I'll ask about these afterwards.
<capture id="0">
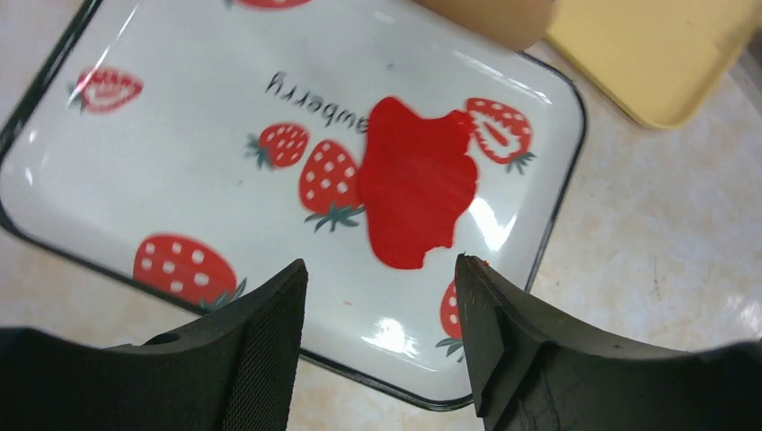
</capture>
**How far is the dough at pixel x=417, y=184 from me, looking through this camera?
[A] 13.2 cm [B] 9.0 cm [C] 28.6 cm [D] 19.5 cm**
C

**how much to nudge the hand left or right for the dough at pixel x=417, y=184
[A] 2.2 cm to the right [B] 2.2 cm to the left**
A

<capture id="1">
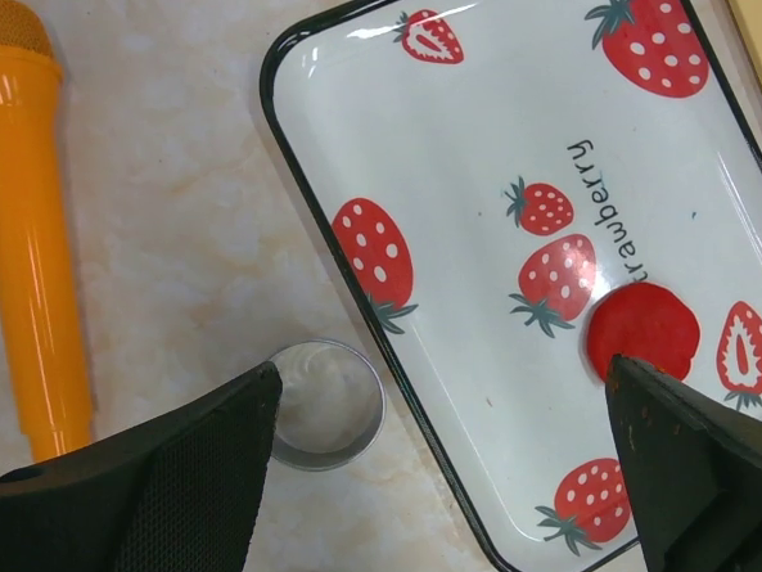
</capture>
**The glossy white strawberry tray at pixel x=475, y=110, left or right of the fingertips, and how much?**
1.5 cm to the right

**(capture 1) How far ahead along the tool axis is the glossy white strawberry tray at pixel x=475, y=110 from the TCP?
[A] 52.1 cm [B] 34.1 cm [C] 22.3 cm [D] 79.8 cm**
C

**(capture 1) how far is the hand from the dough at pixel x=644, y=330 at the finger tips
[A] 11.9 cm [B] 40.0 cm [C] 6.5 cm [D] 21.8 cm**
D

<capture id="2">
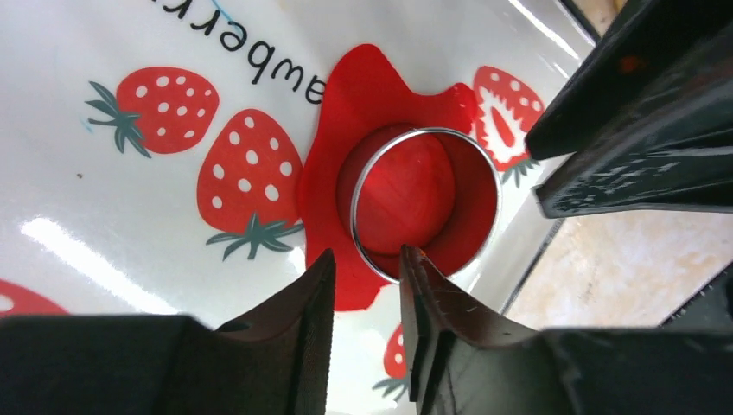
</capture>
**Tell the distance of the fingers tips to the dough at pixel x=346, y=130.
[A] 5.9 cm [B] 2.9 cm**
A

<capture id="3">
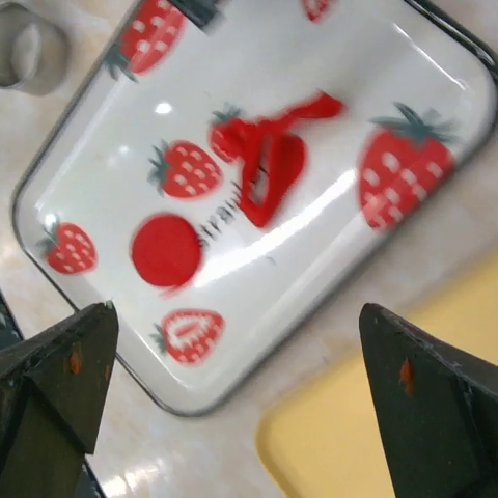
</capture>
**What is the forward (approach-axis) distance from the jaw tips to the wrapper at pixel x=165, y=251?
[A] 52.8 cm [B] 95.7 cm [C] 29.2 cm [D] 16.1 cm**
D

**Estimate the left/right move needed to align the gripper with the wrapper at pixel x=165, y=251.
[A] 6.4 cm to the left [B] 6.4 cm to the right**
A

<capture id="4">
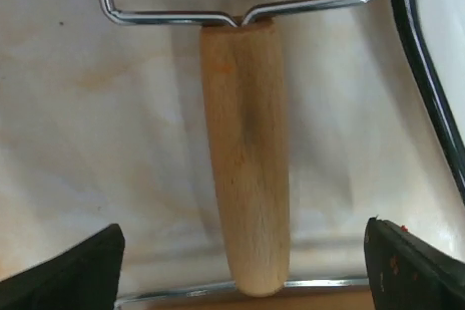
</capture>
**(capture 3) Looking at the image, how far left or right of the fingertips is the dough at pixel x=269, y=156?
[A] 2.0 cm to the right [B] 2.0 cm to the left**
A

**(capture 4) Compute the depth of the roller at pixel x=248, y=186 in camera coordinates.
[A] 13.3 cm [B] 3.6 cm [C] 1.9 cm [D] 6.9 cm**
A

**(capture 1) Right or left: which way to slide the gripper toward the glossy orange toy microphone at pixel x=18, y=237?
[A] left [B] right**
A

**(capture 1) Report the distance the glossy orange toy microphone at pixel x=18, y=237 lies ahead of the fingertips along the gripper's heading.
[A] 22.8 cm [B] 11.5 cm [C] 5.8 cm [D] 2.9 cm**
B

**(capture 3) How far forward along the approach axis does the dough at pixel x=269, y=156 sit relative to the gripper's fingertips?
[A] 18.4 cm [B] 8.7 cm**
A

